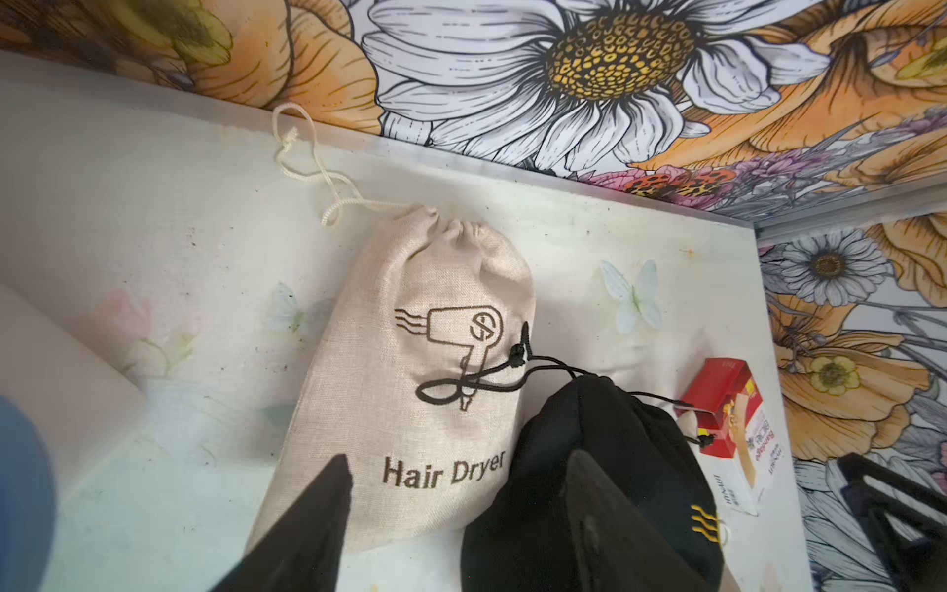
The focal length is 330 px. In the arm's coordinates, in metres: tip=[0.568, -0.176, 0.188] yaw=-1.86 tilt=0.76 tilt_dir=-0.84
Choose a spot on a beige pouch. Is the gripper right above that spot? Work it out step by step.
Beige pouch: at (425, 359)
Spot straight below the gripper: (380, 410)
Gap right in the image: about 0.024 m
Gap up in the image: about 0.026 m
Image right, in the arm's axes = (cos(yaw), sin(yaw)) = (cos(-1.86), sin(-1.86)) = (-0.285, -0.958)
Image up, in the arm's axes = (-sin(yaw), cos(yaw)) = (0.958, -0.285)
Move = gap right * image right + gap up * image up = 0.024 * (-0.285, -0.958) + 0.026 * (0.958, -0.285) = (0.018, -0.030) m
New position = tip + move = (0.568, -0.176) + (0.018, -0.030) = (0.586, -0.206) m
Distance to move = sqrt(0.018^2 + (-0.030)^2) = 0.035 m
Lined up (within 0.02 m)? 0.035 >= 0.02, so no
